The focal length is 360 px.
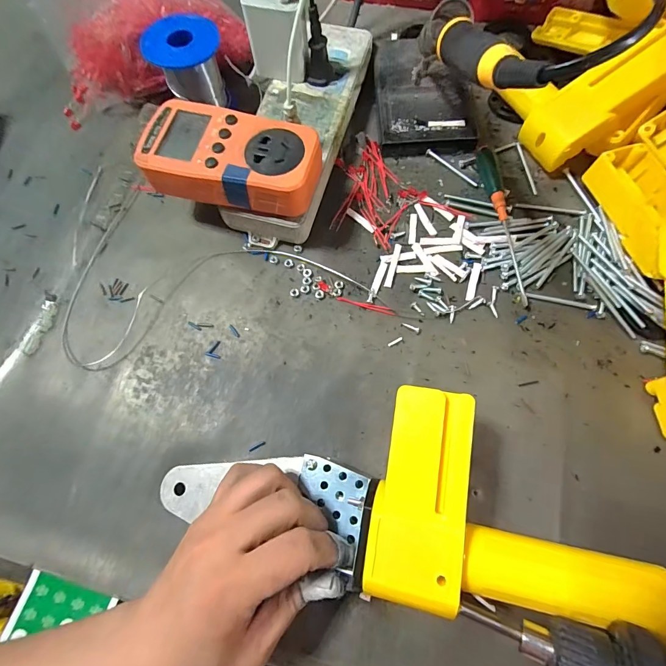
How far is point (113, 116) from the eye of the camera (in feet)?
1.175

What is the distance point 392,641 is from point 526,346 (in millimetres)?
215

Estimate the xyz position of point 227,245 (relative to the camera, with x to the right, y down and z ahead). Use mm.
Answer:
(-90, -74, 305)

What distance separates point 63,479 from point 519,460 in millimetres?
318

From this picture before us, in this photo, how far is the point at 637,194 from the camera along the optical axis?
29.1 centimetres

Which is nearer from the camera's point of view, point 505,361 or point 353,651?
point 353,651

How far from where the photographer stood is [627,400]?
0.847ft

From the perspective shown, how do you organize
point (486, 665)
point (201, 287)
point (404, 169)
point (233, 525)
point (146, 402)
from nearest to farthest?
point (233, 525) < point (486, 665) < point (146, 402) < point (201, 287) < point (404, 169)

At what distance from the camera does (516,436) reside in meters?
0.250

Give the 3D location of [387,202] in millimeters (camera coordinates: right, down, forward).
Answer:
(48, -114, 315)

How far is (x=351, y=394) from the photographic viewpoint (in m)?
0.263

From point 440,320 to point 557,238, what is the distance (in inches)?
4.81

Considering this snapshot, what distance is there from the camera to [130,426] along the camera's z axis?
26.1 centimetres

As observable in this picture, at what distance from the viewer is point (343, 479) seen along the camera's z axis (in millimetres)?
221

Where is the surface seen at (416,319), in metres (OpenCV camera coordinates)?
(0.065, -0.011, 0.281)

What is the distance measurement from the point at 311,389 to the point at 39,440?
202mm

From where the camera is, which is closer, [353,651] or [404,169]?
[353,651]

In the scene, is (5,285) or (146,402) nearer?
(146,402)

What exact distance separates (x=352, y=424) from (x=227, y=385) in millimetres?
97

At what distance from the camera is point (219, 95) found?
1.123 feet

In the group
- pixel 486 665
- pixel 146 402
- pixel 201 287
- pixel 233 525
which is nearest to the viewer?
pixel 233 525

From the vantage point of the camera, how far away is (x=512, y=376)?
26.6 cm

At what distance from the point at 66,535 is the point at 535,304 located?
0.374 metres
